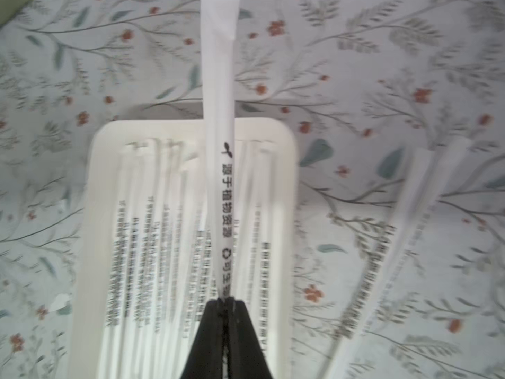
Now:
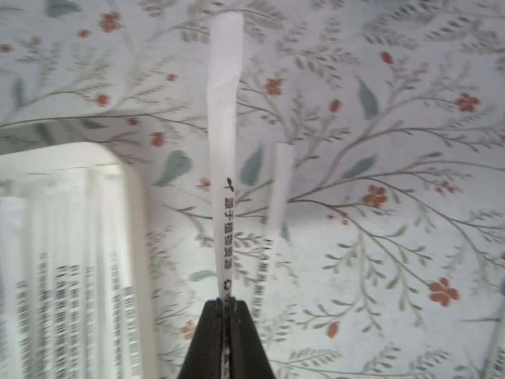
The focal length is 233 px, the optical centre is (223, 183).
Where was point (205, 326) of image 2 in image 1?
on the gripper
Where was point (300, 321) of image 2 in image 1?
[420, 310]
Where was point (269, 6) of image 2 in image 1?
[426, 25]
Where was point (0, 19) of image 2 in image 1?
[187, 20]
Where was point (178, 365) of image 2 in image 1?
[296, 319]
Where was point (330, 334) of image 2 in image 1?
[452, 329]
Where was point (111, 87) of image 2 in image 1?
[269, 80]
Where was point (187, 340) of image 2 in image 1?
[308, 300]
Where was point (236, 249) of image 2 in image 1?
[365, 232]
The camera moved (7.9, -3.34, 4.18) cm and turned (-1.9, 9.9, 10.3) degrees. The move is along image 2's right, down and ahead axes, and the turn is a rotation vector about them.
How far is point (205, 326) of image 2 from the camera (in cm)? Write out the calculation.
In image 1: it moves with the camera, so can't triangulate
Estimated depth ≈ 7.8 cm
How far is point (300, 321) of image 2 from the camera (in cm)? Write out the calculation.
In image 1: (420, 310)
Lens distortion: small, but non-square pixels can throw off triangulation
Estimated depth ≈ 16.9 cm
